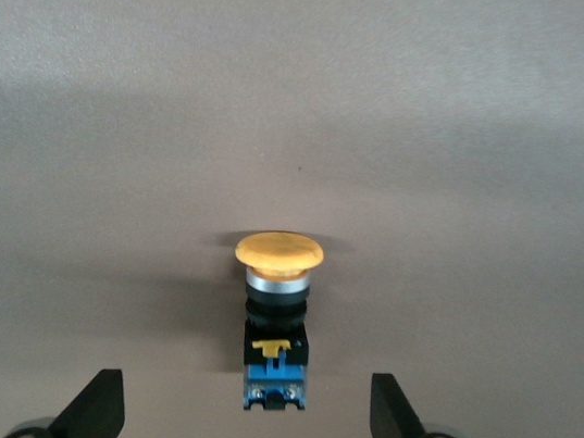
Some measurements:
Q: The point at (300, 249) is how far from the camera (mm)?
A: Looks like 186 mm.
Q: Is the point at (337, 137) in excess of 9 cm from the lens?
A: Yep
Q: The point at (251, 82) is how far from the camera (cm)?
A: Approximately 18.5 cm.
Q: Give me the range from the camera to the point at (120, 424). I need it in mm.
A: I'd say 144 mm.
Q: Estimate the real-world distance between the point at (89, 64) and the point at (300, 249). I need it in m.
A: Just about 0.120 m.
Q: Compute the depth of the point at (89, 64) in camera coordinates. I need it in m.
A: Approximately 0.177 m.
